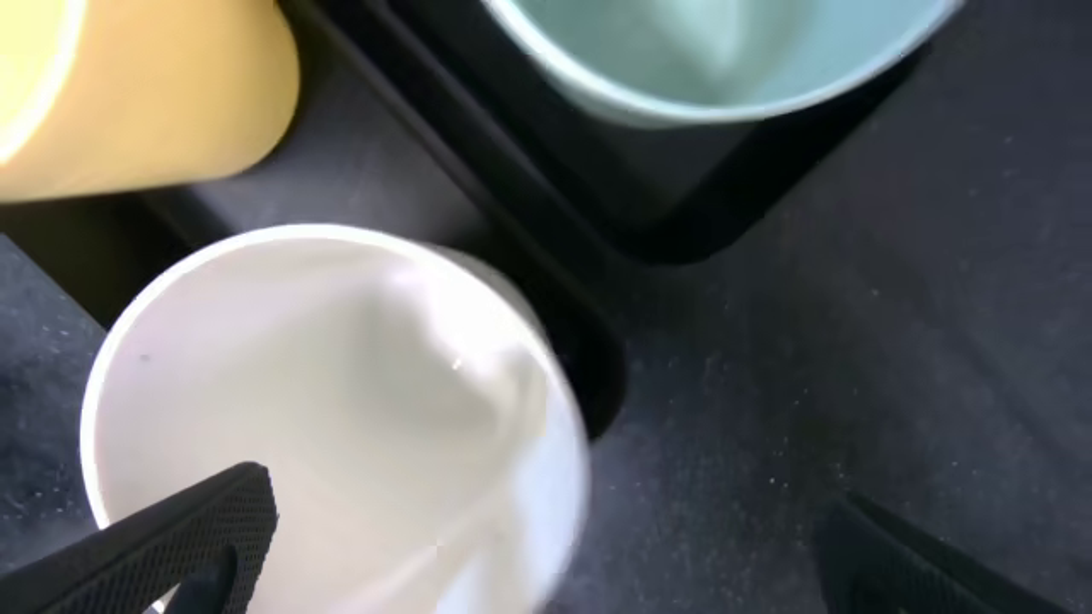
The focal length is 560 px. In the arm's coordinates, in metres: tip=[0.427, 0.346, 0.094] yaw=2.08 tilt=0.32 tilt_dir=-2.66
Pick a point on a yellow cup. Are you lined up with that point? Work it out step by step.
Yellow cup: pixel (149, 84)
Going straight down, the gripper lands at: (545, 392)
Gap right in the image ≈ -0.064 m
Gap up in the image ≈ 0.069 m
Image right, in the arm's axes = (cos(yaw), sin(yaw)) = (cos(2.08), sin(2.08)) = (-0.487, 0.873)
Image up, in the arm's axes = (-sin(yaw), cos(yaw)) = (-0.873, -0.487)
Move = gap right × image right + gap up × image up = -0.064 × (-0.487, 0.873) + 0.069 × (-0.873, -0.487) = (-0.029, -0.089) m
New position = tip + move = (0.427, 0.346) + (-0.029, -0.089) = (0.398, 0.257) m
Distance to move = √((-0.029)² + (-0.089)²) = 0.094 m
Lined up (within 0.02 m)? 0.094 ≥ 0.02, so no
